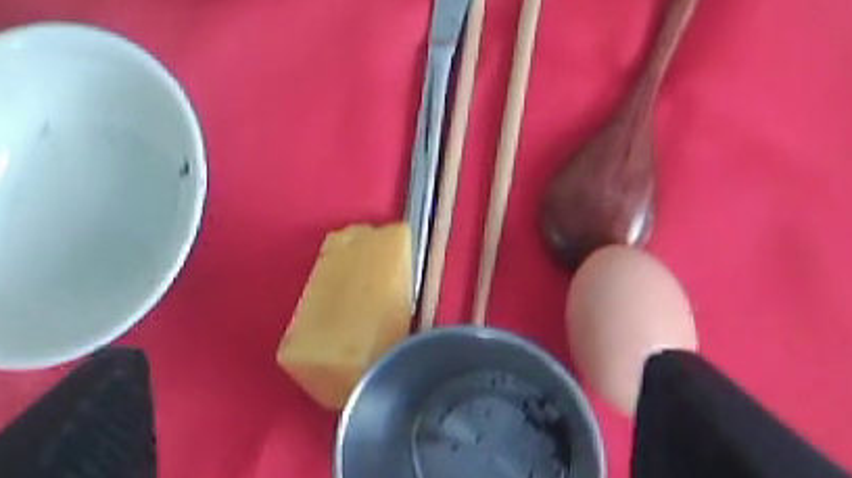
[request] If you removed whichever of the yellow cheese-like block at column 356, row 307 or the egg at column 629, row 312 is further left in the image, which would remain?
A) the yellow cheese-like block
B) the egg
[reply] B)
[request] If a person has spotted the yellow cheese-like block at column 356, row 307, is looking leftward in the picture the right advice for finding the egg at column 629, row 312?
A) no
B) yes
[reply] A)
